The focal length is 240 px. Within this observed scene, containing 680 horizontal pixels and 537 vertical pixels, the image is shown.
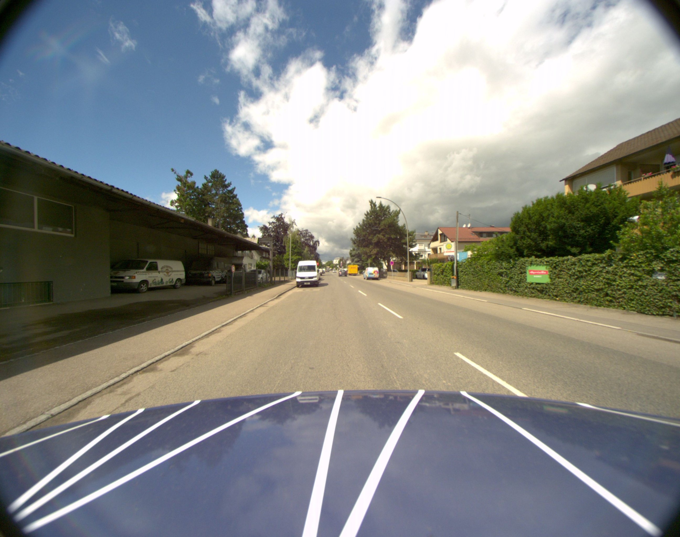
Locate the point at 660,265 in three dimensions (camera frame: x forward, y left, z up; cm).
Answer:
(681, -910, 16)

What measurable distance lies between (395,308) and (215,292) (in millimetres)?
11715

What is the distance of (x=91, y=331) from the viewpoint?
625cm

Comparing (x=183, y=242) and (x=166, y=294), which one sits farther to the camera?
(x=183, y=242)

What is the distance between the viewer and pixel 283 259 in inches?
2070

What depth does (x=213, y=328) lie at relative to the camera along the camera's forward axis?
7.07 meters

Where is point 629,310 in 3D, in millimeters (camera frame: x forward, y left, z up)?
(7536, -9101, -1236)

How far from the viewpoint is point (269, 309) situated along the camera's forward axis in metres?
10.7

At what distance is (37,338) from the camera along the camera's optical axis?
17.8 ft

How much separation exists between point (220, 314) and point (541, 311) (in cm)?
1195

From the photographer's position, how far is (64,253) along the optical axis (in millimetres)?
9409

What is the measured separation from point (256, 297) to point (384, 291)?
26.6ft

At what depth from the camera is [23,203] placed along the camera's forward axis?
8.27 m

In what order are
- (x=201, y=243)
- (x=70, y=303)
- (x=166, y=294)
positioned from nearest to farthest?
(x=70, y=303)
(x=166, y=294)
(x=201, y=243)

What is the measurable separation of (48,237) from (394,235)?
3277cm

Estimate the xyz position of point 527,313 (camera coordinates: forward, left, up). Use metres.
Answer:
(8.66, -6.77, -1.54)

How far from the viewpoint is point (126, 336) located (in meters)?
5.88

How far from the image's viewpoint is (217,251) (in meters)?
25.6

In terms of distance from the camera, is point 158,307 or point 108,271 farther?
point 108,271

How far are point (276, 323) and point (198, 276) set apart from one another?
14220 mm

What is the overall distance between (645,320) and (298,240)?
42694 millimetres

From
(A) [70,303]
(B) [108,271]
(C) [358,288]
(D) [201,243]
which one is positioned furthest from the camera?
(D) [201,243]

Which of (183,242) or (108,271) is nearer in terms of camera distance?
(108,271)
